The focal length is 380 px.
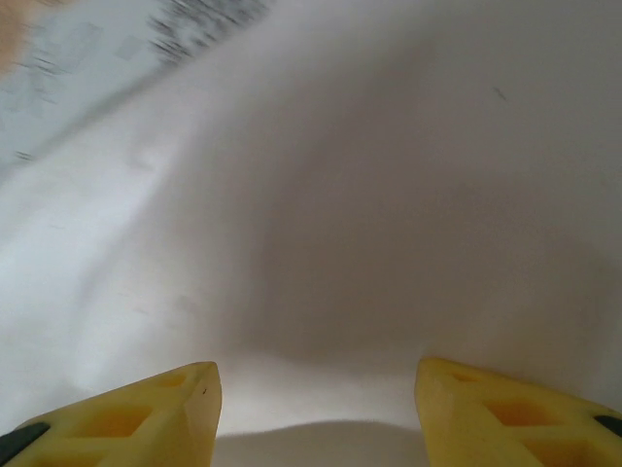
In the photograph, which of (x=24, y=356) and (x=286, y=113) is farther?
(x=24, y=356)

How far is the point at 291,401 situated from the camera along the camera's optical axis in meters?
0.113

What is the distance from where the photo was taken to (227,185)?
0.112 metres

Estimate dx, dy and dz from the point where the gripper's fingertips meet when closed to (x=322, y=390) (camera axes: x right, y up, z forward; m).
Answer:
(0.001, -0.010, 0.016)

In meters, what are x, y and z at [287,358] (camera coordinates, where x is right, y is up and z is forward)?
(-0.008, -0.037, 0.112)

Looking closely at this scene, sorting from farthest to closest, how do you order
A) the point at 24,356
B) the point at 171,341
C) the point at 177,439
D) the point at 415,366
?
the point at 24,356
the point at 171,341
the point at 415,366
the point at 177,439

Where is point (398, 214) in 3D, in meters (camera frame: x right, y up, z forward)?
(0.022, 0.005, 0.097)

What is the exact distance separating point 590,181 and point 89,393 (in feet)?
0.579

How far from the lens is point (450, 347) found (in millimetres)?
96

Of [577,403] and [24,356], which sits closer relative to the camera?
[577,403]

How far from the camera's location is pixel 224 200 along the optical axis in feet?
0.372

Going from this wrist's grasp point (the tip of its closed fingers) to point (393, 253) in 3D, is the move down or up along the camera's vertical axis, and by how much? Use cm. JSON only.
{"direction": "up", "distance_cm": 3.0}

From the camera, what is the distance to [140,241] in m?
0.125

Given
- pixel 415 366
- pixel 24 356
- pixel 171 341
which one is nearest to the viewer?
pixel 415 366

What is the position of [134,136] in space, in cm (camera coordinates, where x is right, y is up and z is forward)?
(-5.8, 3.1, 12.2)

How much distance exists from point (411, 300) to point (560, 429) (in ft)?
0.141

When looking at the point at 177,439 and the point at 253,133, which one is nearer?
the point at 177,439

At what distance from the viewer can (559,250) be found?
0.282 feet

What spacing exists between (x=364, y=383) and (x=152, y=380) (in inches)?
2.18

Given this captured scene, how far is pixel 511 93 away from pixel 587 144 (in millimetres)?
20

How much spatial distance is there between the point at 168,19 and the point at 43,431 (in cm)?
11.0

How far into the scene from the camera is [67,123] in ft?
0.430

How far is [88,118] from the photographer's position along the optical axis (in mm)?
128

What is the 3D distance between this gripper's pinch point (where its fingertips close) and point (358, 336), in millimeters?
17

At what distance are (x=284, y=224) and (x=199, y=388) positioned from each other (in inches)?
1.89

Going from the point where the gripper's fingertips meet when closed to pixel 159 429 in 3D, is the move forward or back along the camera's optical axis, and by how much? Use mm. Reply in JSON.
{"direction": "back", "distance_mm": 31}

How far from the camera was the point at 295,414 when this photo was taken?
0.112 metres
